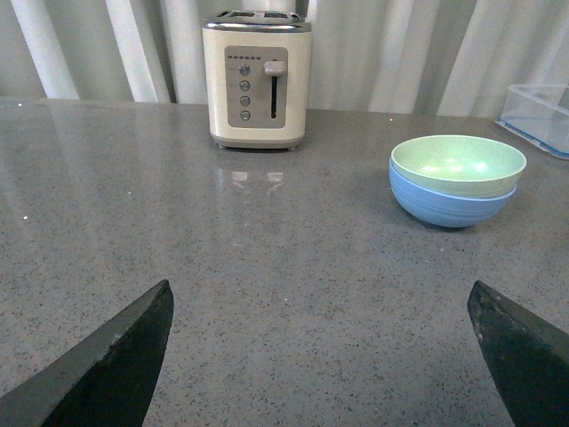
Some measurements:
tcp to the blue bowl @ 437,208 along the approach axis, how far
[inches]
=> 10.0
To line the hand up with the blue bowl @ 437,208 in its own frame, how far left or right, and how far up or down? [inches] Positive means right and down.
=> (6.1, 4.3)
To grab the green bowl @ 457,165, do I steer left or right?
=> right
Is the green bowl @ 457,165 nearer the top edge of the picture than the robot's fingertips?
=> yes
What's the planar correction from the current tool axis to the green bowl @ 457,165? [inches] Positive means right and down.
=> (8.5, 3.9)
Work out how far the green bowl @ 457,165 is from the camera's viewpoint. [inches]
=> 17.9
